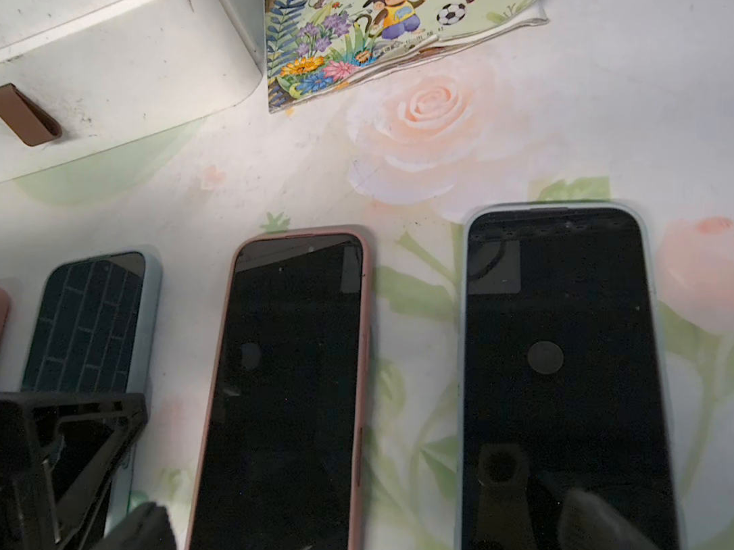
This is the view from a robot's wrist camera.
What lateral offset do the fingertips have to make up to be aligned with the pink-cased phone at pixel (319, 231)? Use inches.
left 0.8 in
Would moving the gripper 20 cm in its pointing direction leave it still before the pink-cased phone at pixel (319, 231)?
no
